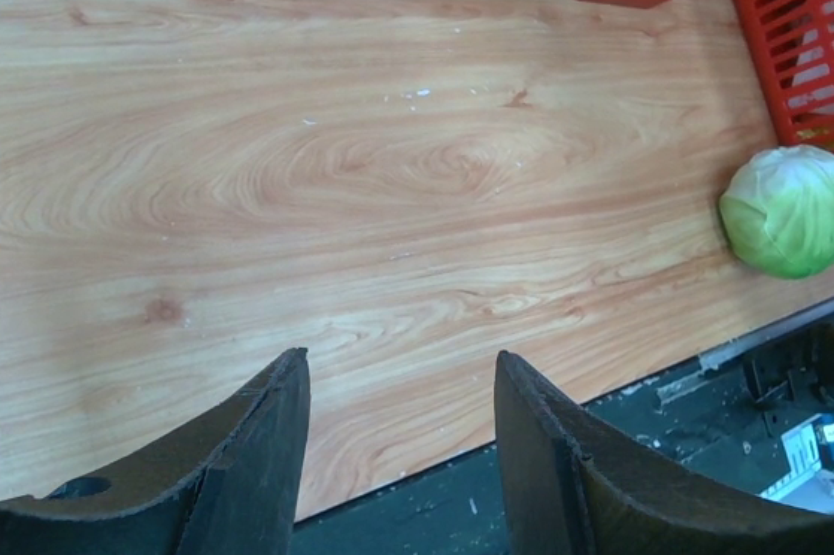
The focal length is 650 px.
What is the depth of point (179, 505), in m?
0.064
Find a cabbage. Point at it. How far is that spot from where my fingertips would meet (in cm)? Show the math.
Where the fingertips would meet: pixel (400, 360), depth ≈ 14.9 cm
Cabbage: pixel (792, 196), depth ≈ 45.5 cm
Forward = object depth − fingertip depth = 45.5 − 14.9 = 30.6 cm
Right of the fingertips ≈ 27.6 cm
Down from the fingertips ≈ -8.1 cm
Straight-line distance = √(forward² + right² + down²) = √(30.6² + 27.6² + (-8.1)²) = 42.0 cm
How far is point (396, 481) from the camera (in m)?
0.349
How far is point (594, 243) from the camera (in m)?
0.443
